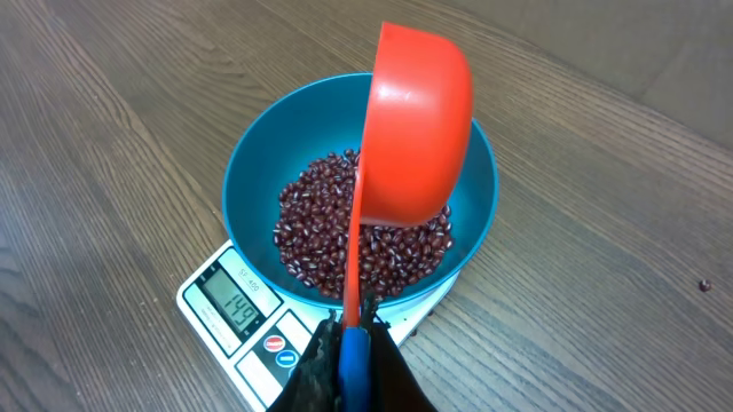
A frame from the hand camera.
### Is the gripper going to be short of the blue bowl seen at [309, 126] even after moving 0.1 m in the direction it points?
yes

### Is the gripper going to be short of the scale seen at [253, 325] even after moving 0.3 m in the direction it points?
no

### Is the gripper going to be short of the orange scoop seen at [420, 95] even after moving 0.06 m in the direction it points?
no

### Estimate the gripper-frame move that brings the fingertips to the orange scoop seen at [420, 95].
It's 1.6 cm to the right, 5.6 cm up and 3.5 cm forward in the gripper's frame.

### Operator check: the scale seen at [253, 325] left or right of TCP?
Easy: left.

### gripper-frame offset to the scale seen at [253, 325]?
In the end effector's own frame, reaching the scale seen at [253, 325] takes a move of 8.2 cm to the left, 12.4 cm down and 14.0 cm forward.

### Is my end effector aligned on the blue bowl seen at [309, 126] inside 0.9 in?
no

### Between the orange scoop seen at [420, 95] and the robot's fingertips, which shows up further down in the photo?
In the photo, the robot's fingertips appear further down.

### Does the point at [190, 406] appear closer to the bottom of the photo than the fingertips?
Yes.

